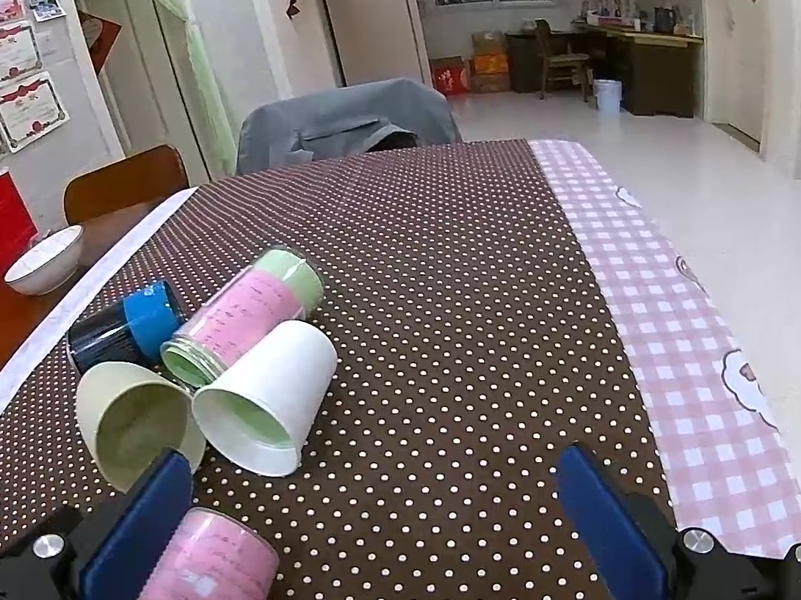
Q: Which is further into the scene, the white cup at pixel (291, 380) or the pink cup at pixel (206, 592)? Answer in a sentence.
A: Checking the white cup at pixel (291, 380) against the pink cup at pixel (206, 592), the farther from the camera turns out to be the white cup.
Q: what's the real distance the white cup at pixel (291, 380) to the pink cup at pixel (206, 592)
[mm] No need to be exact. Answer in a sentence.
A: The distance from the white cup at pixel (291, 380) to the pink cup at pixel (206, 592) is 133 millimetres.
